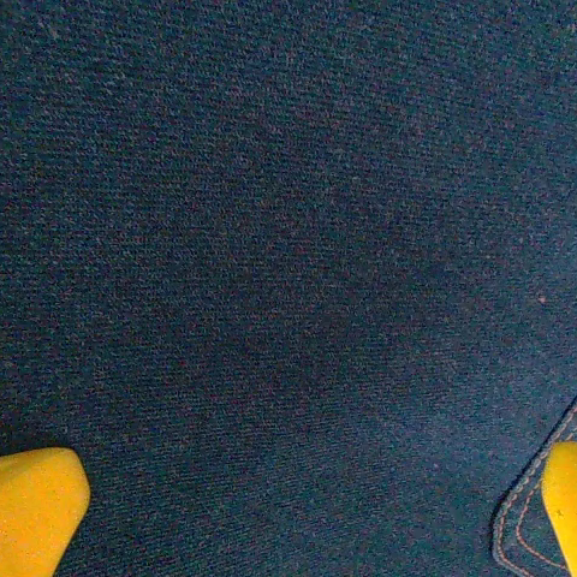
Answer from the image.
sideways + vertical offset from gripper axis to the denim @ (301, 261)
[A] left: 1mm, up: 36mm
[B] left: 1mm, down: 36mm
A
How far is it, along the gripper's heading, from the fingertips to the denim @ (301, 261)? No need to be exact.
20mm
